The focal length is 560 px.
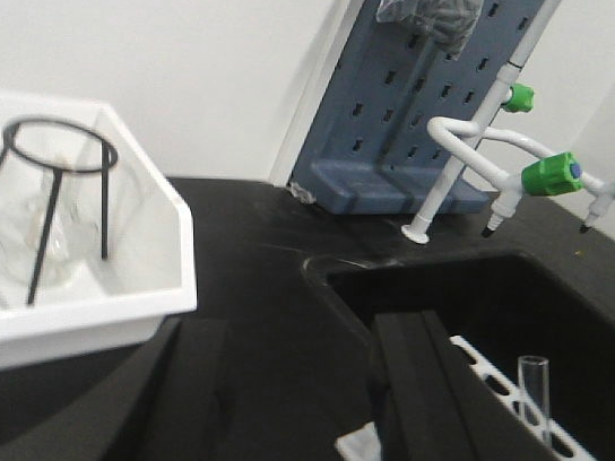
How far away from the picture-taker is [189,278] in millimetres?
436

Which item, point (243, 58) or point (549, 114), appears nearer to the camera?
point (243, 58)

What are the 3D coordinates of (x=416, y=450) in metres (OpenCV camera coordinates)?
(0.015, 0.031, 0.081)

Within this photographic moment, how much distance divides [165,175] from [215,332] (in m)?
0.632

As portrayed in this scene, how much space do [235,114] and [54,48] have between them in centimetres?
23.6

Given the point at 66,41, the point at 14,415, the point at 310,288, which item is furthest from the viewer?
the point at 310,288

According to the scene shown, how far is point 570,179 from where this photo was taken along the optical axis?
1.825ft

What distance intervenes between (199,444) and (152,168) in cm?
41.7

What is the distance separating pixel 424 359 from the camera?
102mm

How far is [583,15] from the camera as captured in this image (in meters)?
1.042

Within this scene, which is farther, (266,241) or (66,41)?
(266,241)

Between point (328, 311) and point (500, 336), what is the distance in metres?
0.425

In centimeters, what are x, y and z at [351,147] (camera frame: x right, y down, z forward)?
(6.6, -12.6, 84.5)

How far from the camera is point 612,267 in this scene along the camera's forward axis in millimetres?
1119

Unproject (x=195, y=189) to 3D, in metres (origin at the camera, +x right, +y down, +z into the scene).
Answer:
(-0.145, -0.053, 0.717)

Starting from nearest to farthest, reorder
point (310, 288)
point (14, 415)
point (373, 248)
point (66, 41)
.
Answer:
1. point (14, 415)
2. point (66, 41)
3. point (310, 288)
4. point (373, 248)

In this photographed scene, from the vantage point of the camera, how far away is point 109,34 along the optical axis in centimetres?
56.9

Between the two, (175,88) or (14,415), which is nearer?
(14,415)

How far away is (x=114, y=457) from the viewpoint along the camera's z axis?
7.4cm

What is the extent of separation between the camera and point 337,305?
624 mm

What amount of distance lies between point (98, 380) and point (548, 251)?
0.871 m

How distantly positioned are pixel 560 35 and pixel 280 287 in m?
0.781

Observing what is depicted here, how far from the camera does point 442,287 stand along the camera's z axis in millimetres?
812
